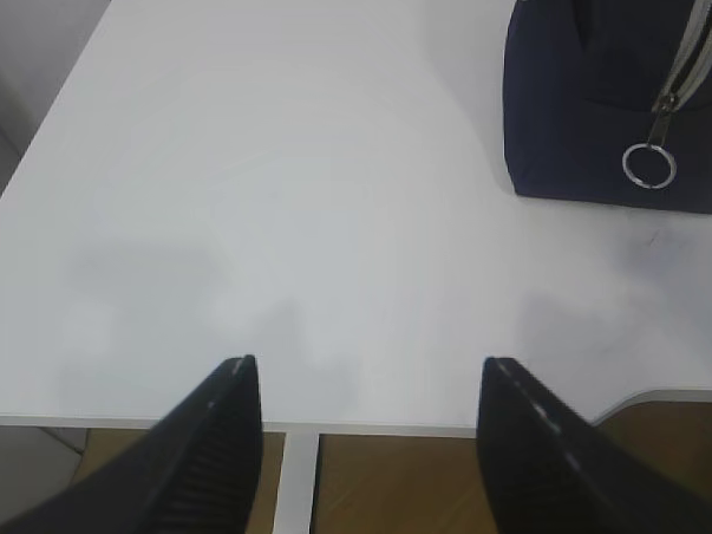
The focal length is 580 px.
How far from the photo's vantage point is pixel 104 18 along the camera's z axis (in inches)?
22.59

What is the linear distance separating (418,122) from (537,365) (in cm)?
21.6

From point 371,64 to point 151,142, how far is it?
0.644 ft

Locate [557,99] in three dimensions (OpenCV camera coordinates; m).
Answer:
(0.121, -0.100, 0.347)

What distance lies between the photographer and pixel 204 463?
86 millimetres

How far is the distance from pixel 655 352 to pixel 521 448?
27.6cm

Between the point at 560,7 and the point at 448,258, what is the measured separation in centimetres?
16.0

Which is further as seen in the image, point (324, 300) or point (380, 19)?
point (380, 19)

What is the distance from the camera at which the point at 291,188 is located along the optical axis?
423 millimetres

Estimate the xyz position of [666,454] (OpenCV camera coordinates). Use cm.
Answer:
(53.0, 31.9, 101.1)

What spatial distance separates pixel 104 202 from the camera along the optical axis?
42.8cm

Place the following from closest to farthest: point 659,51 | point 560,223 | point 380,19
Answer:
point 659,51 → point 560,223 → point 380,19

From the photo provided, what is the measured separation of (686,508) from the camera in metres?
0.07

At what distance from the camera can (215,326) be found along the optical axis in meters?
0.36

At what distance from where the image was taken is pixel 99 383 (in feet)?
1.13

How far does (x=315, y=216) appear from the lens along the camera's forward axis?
0.41 metres

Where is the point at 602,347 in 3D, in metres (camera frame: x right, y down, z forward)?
(0.140, 0.046, 0.334)

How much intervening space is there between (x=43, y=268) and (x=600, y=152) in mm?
370

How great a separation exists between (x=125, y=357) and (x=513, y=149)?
0.924 feet

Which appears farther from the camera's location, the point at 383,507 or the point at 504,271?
the point at 383,507

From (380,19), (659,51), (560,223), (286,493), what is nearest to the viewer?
(659,51)

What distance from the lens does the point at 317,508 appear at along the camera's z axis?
104.7 centimetres

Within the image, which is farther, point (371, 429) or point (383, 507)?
point (383, 507)
